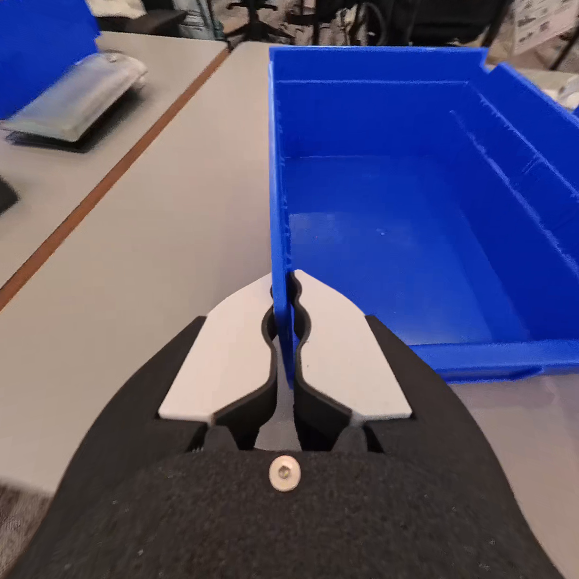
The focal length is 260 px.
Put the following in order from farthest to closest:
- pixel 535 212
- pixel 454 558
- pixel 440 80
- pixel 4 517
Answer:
pixel 4 517
pixel 440 80
pixel 535 212
pixel 454 558

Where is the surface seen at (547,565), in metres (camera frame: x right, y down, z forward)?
(0.042, 0.045, 0.041)

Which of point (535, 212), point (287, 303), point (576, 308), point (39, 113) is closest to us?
point (287, 303)

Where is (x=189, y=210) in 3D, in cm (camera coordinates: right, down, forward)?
(-10.6, -8.3, 27.4)

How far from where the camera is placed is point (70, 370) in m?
0.18

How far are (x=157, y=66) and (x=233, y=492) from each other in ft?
2.23

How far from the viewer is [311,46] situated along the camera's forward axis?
0.833 ft

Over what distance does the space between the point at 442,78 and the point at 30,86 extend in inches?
23.05

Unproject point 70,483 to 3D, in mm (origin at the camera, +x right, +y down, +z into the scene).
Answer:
(-43, 38, 50)

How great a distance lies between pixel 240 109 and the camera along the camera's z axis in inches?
15.53

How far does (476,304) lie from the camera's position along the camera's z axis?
0.22 meters

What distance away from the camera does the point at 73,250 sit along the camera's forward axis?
0.24 meters

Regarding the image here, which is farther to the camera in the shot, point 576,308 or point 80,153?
point 80,153

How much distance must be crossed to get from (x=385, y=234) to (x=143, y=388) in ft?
0.82

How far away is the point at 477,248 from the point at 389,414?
0.827 ft

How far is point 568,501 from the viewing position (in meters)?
0.15

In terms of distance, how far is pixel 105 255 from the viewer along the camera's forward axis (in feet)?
0.79

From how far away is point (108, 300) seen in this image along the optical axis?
0.704 ft

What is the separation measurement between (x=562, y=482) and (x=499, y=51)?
386.8cm

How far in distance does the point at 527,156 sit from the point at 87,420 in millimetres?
376

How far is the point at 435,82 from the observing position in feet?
0.88

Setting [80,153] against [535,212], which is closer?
[535,212]

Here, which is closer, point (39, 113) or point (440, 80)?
point (440, 80)
